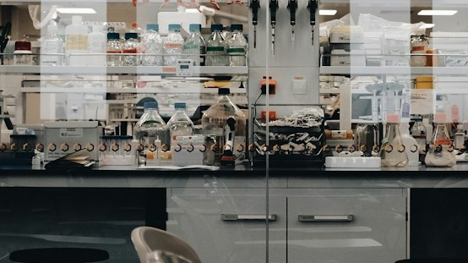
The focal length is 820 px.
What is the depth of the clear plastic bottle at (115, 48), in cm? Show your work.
Opposite edges: (114, 31), (113, 66)
True span ≈ 15.8 cm
Span in the image = √((114 − 113)² + (66 − 31)²) = 35 px
Depth = focal length × true span / span in the image = 820 × 15.8 / 35 = 370.2 cm
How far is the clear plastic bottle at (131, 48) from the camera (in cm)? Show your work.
Opposite edges: (132, 30), (128, 65)
True span ≈ 15.7 cm
Span in the image = √((132 − 128)² + (65 − 30)²) = 35 px
Depth = focal length × true span / span in the image = 820 × 15.7 / 35 = 367.8 cm
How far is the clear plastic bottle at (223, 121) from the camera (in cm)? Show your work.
Opposite edges: (217, 97), (243, 157)
True span ≈ 28.7 cm
Span in the image = √((243 − 217)² + (157 − 97)²) = 65 px
Depth = focal length × true span / span in the image = 820 × 28.7 / 65 = 362.1 cm
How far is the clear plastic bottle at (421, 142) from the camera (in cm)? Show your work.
Opposite edges: (412, 119), (422, 164)
True span ≈ 20.1 cm
Span in the image = √((422 − 412)² + (164 − 119)²) = 46 px
Depth = focal length × true span / span in the image = 820 × 20.1 / 46 = 358.3 cm
